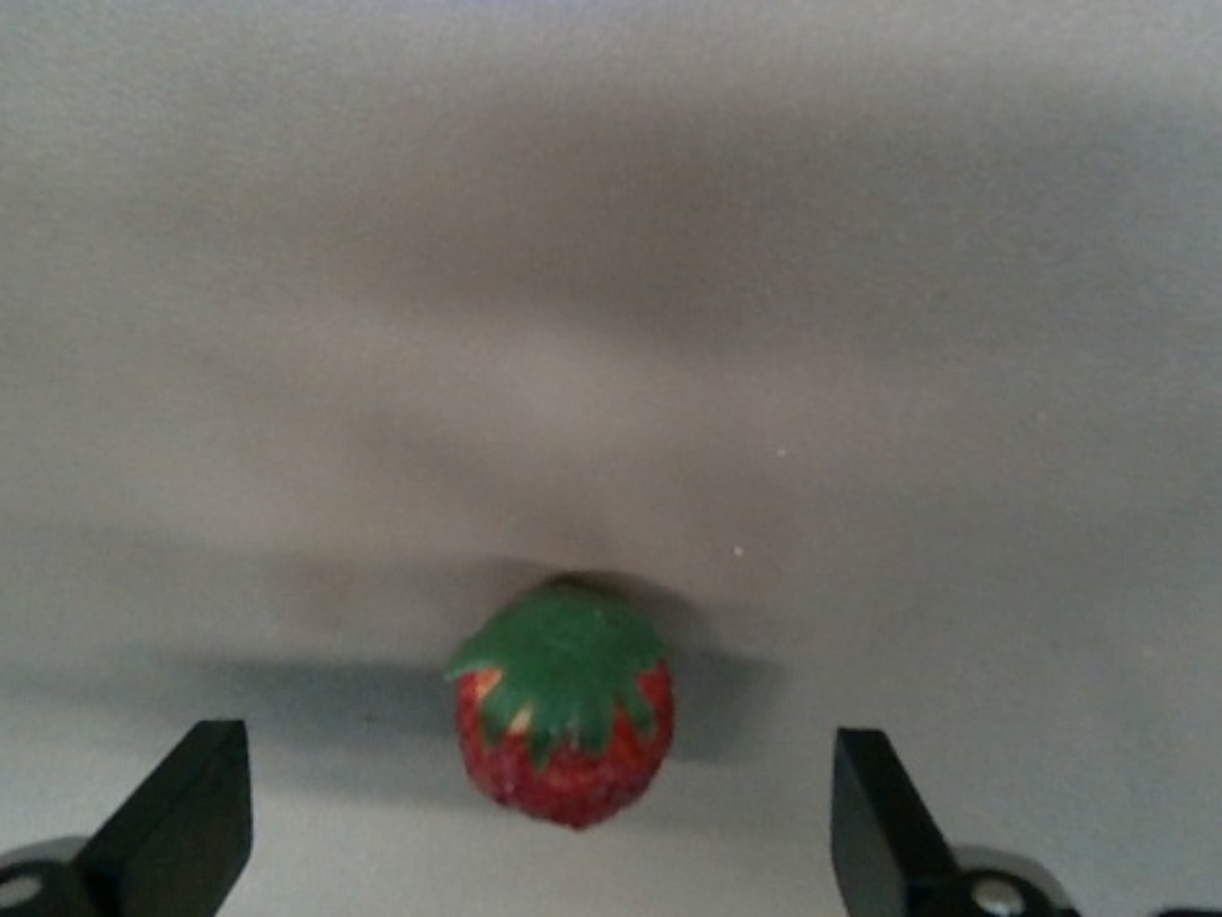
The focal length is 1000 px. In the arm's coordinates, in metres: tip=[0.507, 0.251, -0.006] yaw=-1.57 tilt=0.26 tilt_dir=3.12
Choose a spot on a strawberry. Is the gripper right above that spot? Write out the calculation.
Strawberry: at (561, 683)
Where the gripper would land: (550, 747)
Gap right in the image ≈ 0.003 m
Gap up in the image ≈ 0.030 m
Image right, in the arm's axes = (cos(yaw), sin(yaw)) = (cos(-1.57), sin(-1.57)) = (0.001, -1.000)
Image up, in the arm's axes = (-sin(yaw), cos(yaw)) = (1.000, 0.001)
Move = gap right * image right + gap up * image up = 0.003 * (0.001, -1.000) + 0.030 * (1.000, 0.001) = (0.030, -0.003) m
Goal = tip + move = (0.507, 0.251) + (0.030, -0.003) = (0.537, 0.248) m
Length of the move = sqrt(0.030^2 + (-0.003)^2) = 0.030 m
Lined up (within 0.02 m)? 0.030 >= 0.02, so no
